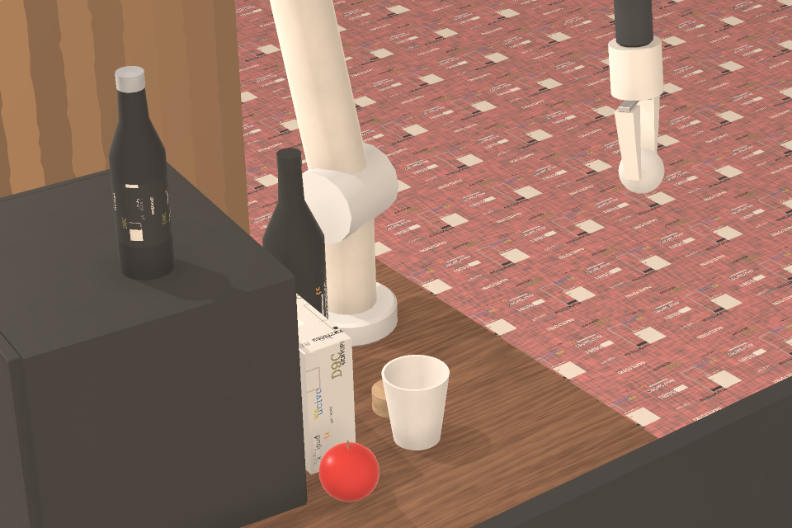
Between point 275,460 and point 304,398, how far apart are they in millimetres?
91

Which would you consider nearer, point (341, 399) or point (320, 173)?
point (341, 399)

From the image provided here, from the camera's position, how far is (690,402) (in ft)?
12.303

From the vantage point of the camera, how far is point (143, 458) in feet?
7.463

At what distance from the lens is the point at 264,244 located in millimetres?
2577

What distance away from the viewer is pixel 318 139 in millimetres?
2616

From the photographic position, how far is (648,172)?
2.378 metres

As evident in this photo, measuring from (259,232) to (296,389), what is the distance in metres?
2.019

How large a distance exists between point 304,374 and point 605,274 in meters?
1.828

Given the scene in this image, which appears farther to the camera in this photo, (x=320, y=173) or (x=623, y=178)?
(x=320, y=173)

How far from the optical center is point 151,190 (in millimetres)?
2234

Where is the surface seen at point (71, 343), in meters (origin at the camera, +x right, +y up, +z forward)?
(-0.332, -0.081, 2.169)

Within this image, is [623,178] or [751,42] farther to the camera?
[751,42]

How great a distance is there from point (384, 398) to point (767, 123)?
238.3 centimetres

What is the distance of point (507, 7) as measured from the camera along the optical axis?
5.369 meters

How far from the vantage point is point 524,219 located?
14.320 ft

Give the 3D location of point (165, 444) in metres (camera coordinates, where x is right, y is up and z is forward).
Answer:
(-0.248, -0.194, 2.282)

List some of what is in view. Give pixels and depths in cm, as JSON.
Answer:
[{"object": "ball", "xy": [648, 173], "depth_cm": 237.8}, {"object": "bottle", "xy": [139, 184], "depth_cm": 222.6}]
